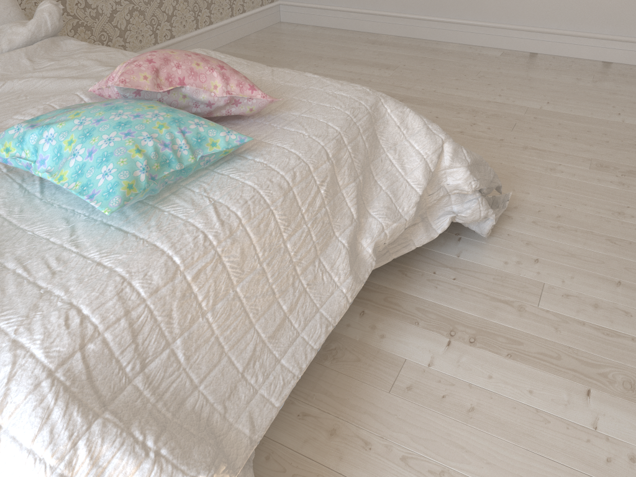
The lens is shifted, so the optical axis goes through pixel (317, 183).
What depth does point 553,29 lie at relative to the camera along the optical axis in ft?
11.0

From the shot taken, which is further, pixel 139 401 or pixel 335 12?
pixel 335 12

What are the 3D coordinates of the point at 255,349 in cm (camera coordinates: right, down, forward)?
(-11, 30, 97)

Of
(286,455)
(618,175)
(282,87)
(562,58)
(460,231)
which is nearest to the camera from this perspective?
(286,455)

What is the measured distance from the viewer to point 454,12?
3610 millimetres

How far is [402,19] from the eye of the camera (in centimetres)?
379

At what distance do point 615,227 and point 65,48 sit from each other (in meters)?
1.98

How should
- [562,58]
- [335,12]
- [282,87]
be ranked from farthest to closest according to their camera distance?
[335,12] → [562,58] → [282,87]

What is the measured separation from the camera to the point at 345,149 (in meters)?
1.31

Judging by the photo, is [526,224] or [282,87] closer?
[282,87]

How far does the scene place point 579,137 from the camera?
2.39m

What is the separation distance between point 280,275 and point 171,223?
0.24 metres

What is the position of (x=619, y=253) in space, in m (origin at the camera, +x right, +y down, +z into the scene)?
(0.92, 0.22, 1.68)

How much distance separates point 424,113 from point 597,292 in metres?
1.32

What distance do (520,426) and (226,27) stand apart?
10.3ft

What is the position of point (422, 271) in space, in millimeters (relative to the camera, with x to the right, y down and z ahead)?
(309, 261, 1616)

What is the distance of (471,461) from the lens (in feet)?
3.61

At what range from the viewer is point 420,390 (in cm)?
125

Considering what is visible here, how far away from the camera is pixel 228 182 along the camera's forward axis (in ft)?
3.54

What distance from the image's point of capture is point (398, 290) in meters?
1.54

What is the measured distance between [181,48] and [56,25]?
1419 mm

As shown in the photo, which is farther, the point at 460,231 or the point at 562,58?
the point at 562,58
